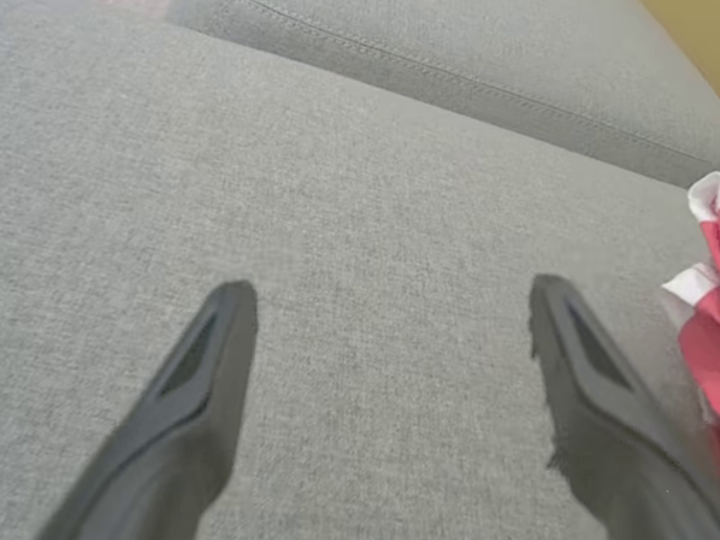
- which nearer the spot at pixel (60, 288) or the spot at pixel (451, 251): the spot at pixel (60, 288)
- which nearer the spot at pixel (719, 146) or the spot at pixel (350, 377): the spot at pixel (350, 377)
- which nearer the spot at pixel (54, 247) or the spot at pixel (148, 179): the spot at pixel (54, 247)
- distance camera to the spot at pixel (243, 247): 23 centimetres
- the spot at pixel (719, 146) ↔ the spot at pixel (451, 251) distance: 47 centimetres
